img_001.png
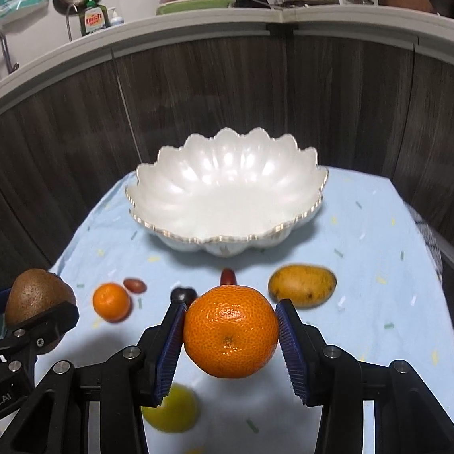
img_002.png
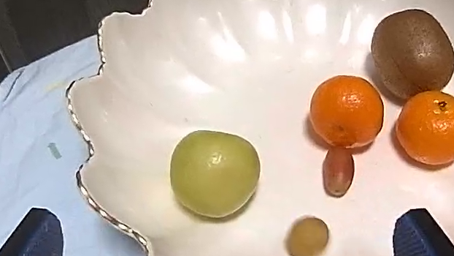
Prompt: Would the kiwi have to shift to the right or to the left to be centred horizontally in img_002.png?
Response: left

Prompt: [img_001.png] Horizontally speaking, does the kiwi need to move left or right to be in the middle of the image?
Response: right

